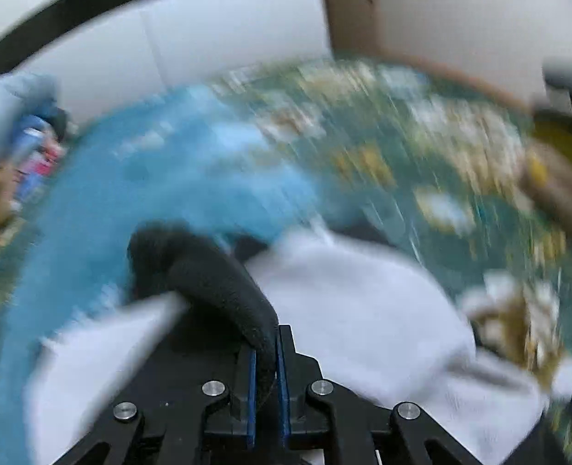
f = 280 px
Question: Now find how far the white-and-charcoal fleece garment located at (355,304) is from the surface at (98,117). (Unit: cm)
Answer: around 150.7 centimetres

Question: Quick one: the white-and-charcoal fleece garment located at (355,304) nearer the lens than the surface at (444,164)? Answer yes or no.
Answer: yes

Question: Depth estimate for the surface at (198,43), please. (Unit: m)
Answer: around 1.266 metres

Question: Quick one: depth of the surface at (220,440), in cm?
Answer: around 5.8 centimetres

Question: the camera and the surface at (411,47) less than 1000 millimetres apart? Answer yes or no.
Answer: no

